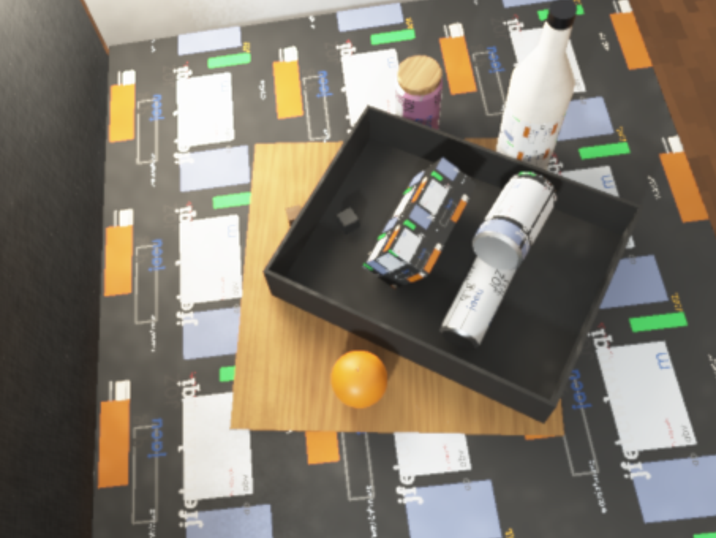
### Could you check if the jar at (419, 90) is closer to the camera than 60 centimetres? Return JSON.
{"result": false}

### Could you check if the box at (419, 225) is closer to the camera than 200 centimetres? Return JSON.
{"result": true}

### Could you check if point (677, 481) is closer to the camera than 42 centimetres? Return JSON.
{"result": false}

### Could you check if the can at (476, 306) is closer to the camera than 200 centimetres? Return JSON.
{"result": true}

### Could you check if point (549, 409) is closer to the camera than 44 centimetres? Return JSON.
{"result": false}

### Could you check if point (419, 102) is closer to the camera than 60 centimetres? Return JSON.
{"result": false}

